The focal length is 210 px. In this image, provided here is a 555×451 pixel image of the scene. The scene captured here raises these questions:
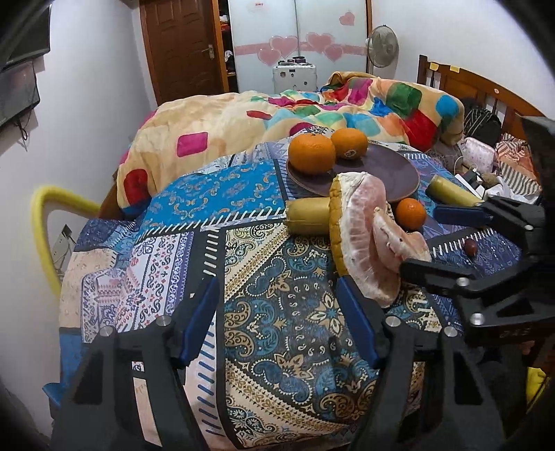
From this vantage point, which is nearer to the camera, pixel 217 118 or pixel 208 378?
pixel 208 378

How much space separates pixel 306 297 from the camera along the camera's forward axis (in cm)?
17.1

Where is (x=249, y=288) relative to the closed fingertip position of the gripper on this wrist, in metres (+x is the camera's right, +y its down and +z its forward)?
(-0.025, 0.023, 0.052)

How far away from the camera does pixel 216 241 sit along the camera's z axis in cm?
22.8

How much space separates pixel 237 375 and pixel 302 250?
0.131 meters

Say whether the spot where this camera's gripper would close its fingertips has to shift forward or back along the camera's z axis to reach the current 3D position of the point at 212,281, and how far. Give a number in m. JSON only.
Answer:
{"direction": "back", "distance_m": 0.024}

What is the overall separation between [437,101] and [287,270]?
75.8 cm

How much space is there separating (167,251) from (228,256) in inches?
3.11

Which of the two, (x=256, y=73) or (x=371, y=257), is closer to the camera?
(x=371, y=257)

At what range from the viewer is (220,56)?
4.729ft

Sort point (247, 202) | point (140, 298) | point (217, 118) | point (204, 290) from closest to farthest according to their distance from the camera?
point (204, 290), point (140, 298), point (247, 202), point (217, 118)

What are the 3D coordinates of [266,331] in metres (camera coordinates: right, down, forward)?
(-0.009, 0.084, 0.151)

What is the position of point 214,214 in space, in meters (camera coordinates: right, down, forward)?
(-0.080, -0.012, 0.261)

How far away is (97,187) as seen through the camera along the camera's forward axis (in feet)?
3.552

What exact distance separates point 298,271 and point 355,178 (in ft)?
0.319

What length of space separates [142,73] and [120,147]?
4.001 feet

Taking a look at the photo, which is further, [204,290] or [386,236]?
[386,236]

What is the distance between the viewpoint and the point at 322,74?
171.9cm

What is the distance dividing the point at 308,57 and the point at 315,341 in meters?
2.252

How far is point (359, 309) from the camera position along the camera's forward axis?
0.274ft

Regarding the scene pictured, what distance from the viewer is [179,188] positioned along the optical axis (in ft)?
1.039

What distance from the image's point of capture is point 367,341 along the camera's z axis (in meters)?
0.068

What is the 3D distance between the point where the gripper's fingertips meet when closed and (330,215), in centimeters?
7.0

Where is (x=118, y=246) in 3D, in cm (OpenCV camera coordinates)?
(-37.0, 5.2, 39.2)

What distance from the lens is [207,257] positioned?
212 mm

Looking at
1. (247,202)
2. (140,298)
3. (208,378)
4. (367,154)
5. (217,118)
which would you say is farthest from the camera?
(217,118)

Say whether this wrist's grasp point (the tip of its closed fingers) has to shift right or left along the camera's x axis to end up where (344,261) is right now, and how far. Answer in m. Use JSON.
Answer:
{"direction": "right", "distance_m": 0.049}
